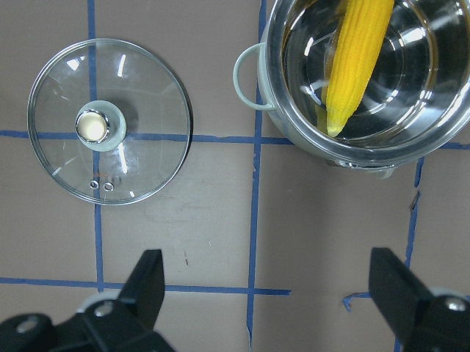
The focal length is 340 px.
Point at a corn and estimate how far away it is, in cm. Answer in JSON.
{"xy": [355, 59], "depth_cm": 39.6}
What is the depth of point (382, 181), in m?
0.51
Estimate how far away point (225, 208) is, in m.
0.52
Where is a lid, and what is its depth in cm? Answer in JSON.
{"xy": [147, 111], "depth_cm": 49.6}
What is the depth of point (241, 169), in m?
0.51
